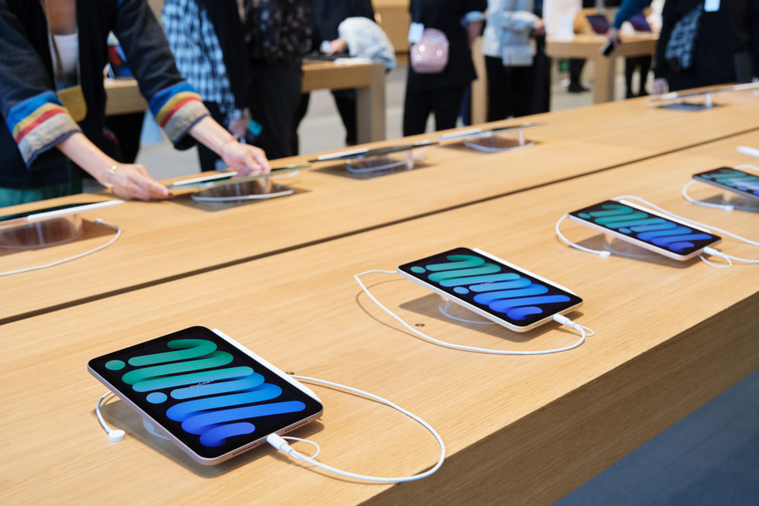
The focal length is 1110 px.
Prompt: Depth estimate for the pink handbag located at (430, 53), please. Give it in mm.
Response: 4583 mm

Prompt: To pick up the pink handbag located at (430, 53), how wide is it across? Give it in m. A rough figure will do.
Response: 0.19 m

